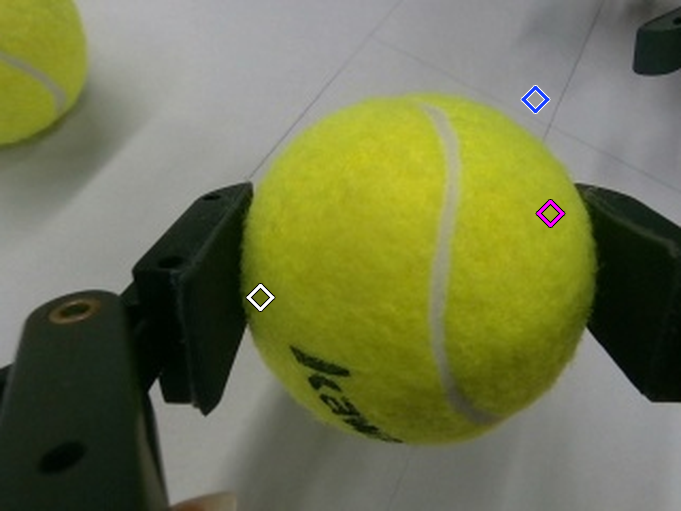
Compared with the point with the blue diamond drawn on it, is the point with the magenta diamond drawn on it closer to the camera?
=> yes
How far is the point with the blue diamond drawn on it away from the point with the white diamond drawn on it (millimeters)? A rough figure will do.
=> 189
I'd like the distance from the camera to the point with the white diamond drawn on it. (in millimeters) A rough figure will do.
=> 71
